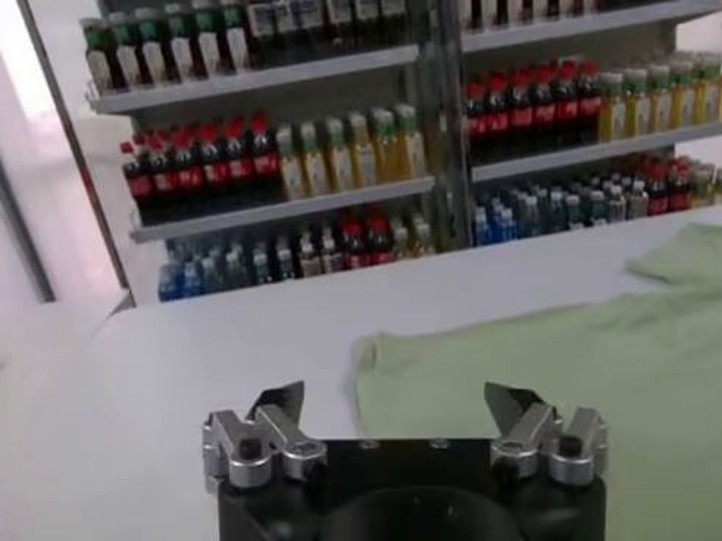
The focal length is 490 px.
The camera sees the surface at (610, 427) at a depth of thirty-two centimetres.
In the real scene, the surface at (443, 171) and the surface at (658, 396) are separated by one hundred seven centimetres, point to point.
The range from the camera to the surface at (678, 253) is fifty-five centimetres.
